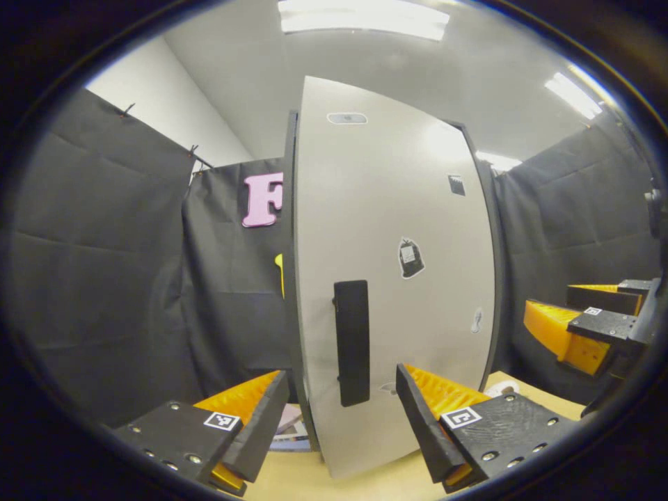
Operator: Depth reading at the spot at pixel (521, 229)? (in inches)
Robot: 37.0 inches.
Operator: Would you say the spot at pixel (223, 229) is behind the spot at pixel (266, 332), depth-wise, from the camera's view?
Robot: Yes.
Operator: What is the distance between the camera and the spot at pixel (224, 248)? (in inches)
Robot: 42.4 inches.
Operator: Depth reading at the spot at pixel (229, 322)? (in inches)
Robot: 37.4 inches.
